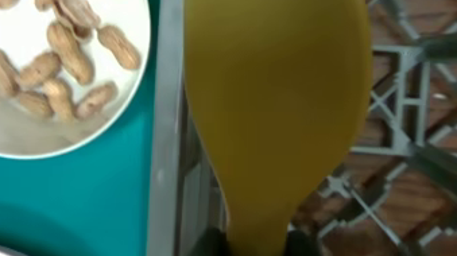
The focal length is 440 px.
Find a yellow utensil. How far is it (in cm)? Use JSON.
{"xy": [277, 15], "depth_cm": 8.1}
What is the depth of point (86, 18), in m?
0.234
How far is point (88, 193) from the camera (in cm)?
24.5
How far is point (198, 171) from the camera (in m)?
0.168
